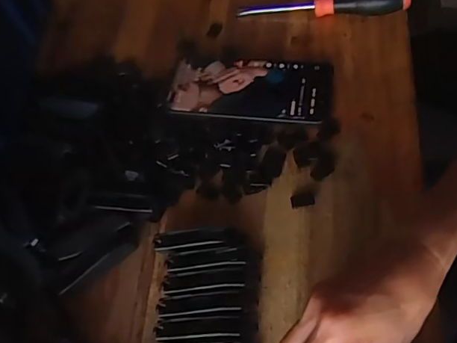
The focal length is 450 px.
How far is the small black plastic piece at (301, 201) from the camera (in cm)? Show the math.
Opposite edges: (290, 202), (315, 198)
Physical size across the view ≈ 2.2 cm
Size in the image = √((315 - 290)² + (202 - 198)²) = 25 px
Distance from the camera = focal length · physical size / size in the image = 450 · 2.2 / 25 = 39.6 cm
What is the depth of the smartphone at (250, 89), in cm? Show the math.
Opposite edges: (170, 90), (333, 93)
Physical size across the view ≈ 16.6 cm
Size in the image = √((333 - 170)² + (93 - 90)²) = 163 px
Distance from the camera = focal length · physical size / size in the image = 450 · 16.6 / 163 = 45.8 cm
